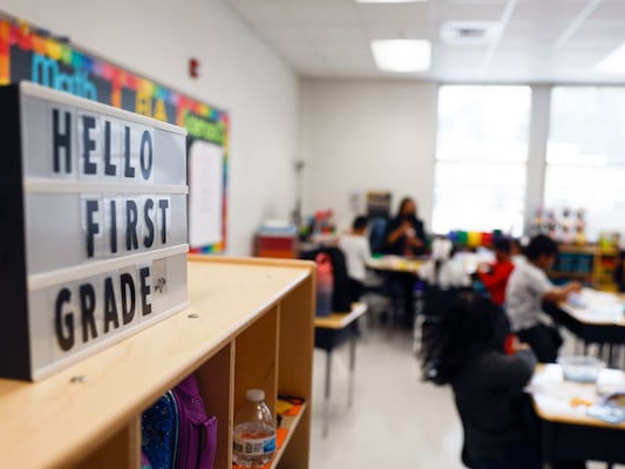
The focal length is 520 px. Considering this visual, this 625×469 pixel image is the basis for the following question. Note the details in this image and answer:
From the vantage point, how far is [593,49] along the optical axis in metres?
5.43

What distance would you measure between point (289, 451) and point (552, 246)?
2696mm

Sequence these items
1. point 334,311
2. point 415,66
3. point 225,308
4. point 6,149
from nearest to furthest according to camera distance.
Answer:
point 6,149 → point 225,308 → point 334,311 → point 415,66

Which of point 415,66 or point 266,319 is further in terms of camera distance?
point 415,66

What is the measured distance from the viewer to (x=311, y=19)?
489 cm

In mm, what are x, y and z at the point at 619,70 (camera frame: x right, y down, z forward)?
(3761, -2002, 6227)

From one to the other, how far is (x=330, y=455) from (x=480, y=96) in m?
6.01

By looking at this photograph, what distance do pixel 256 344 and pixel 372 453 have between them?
2.05 meters

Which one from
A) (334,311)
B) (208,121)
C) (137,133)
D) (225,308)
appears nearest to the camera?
(137,133)

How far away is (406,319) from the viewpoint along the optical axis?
6022 mm

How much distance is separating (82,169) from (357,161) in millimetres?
7167

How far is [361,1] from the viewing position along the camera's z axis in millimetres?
4326

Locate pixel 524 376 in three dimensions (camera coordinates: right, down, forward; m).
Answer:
(0.89, 0.60, 2.14)

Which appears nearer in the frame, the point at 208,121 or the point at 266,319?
the point at 266,319

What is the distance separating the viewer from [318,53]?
20.3 feet

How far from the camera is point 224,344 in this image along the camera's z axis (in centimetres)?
81

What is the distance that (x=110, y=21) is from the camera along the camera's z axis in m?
2.96

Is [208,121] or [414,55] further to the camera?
[414,55]

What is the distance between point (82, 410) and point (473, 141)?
7.60 m

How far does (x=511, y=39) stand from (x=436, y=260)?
242 centimetres

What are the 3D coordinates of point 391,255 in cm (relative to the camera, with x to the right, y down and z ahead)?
(98, 26, 645)

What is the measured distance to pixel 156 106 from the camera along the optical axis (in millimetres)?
3480

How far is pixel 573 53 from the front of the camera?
559cm
